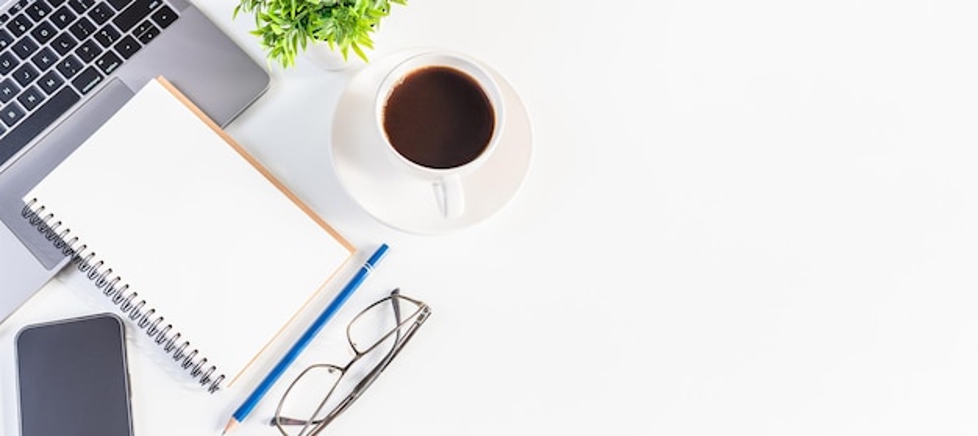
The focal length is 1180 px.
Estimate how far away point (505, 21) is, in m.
0.922
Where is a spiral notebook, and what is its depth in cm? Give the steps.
Pixel: (186, 235)
Endpoints: (80, 147), (289, 322)
Size in the image = sqrt((289 - 80)**2 + (322 - 147)**2) = 273 px
True size ~ 19.9 cm
Distance = focal length * true size / size in the image = 1180 * 19.9 / 273 = 86.0 cm
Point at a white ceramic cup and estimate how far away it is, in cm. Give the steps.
Pixel: (430, 172)
Endpoints: (428, 52), (453, 218)
Size in the image = sqrt((453 - 428)**2 + (218 - 52)**2) = 168 px
True size ~ 11.7 cm
Distance = focal length * true size / size in the image = 1180 * 11.7 / 168 = 82.2 cm
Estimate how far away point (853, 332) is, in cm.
93.0
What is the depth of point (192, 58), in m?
0.884
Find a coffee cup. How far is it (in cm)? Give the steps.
Pixel: (439, 122)
Endpoints: (430, 52), (452, 218)
Size in the image = sqrt((452 - 430)**2 + (218 - 52)**2) = 167 px
True size ~ 11.8 cm
Distance = focal length * true size / size in the image = 1180 * 11.8 / 167 = 83.4 cm
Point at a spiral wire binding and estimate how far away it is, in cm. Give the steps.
Pixel: (124, 297)
Endpoints: (25, 205), (219, 388)
Size in the image = sqrt((219 - 25)**2 + (388 - 205)**2) = 267 px
True size ~ 19.2 cm
Distance = focal length * true size / size in the image = 1180 * 19.2 / 267 = 84.9 cm
